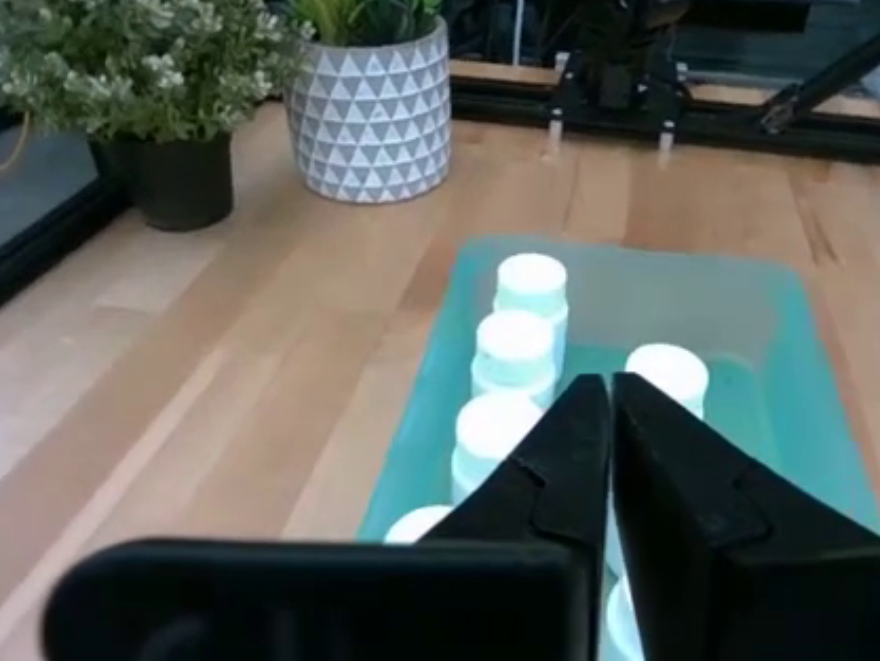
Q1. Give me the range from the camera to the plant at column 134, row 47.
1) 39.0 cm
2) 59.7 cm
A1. 1

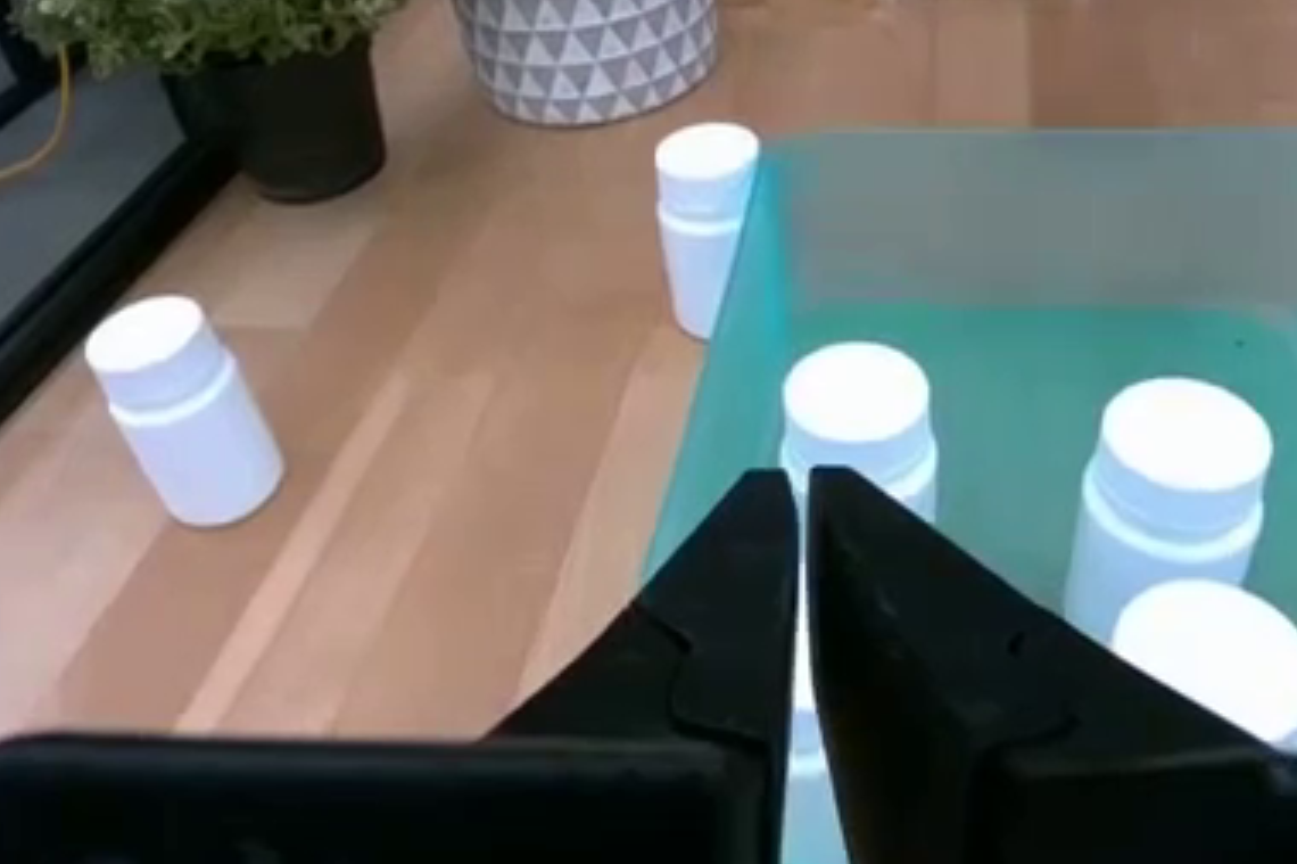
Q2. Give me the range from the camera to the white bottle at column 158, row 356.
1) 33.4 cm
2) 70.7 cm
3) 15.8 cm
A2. 1

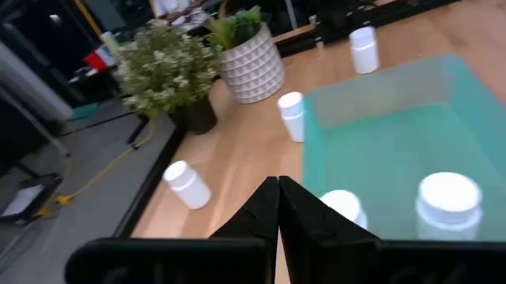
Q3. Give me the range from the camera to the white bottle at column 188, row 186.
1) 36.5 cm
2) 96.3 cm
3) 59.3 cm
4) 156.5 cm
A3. 1

